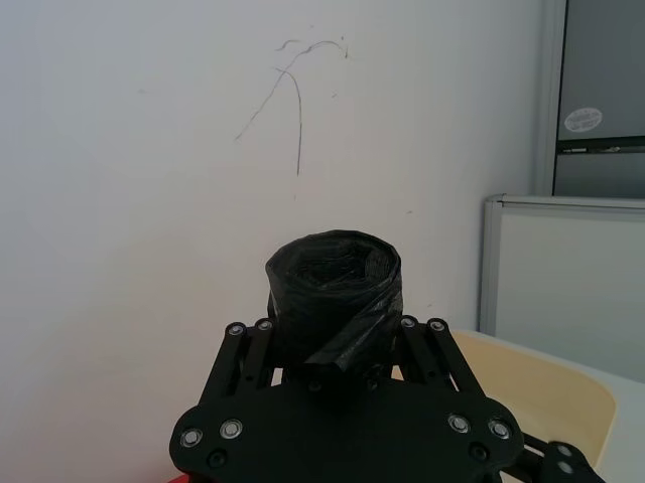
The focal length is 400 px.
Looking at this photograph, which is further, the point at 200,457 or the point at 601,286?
the point at 601,286

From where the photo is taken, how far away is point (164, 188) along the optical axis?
30.5cm

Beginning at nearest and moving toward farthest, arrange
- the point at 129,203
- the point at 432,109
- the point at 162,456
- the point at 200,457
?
the point at 200,457
the point at 129,203
the point at 162,456
the point at 432,109

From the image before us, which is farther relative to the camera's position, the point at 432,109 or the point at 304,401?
the point at 432,109

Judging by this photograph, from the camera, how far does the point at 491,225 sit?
73.1 centimetres

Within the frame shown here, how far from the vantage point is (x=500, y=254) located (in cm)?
74.4

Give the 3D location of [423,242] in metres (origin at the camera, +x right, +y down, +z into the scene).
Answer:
(0.150, -0.001, 0.583)

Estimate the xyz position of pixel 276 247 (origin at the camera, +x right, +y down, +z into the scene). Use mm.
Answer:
(-44, 4, 390)

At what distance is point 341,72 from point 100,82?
0.223 metres

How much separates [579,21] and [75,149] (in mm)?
930

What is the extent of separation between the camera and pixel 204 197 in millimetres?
328

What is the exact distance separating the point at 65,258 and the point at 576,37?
95.7 centimetres

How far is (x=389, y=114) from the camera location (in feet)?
1.514

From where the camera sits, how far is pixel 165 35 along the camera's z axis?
0.280 m

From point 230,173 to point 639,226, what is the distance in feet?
2.065

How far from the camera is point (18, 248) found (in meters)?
0.251

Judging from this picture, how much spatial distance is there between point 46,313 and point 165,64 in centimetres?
19.4

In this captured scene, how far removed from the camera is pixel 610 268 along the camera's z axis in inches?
25.24

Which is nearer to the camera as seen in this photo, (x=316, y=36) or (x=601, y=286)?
(x=316, y=36)

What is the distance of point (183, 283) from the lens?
1.095ft

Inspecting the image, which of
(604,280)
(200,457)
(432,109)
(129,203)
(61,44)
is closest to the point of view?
(200,457)

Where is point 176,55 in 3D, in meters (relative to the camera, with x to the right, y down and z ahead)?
(-0.106, -0.137, 0.287)

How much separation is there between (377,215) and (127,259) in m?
0.291
